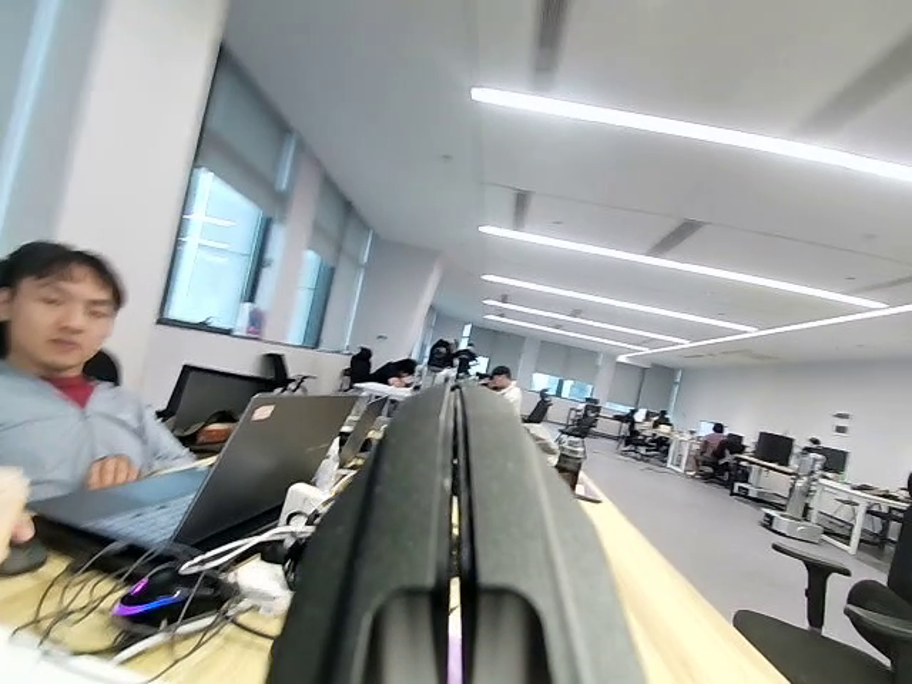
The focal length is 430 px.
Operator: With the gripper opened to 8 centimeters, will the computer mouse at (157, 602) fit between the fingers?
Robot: yes
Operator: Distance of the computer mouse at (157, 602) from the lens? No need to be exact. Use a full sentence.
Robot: The distance between the lens and the computer mouse at (157, 602) is 18 inches.
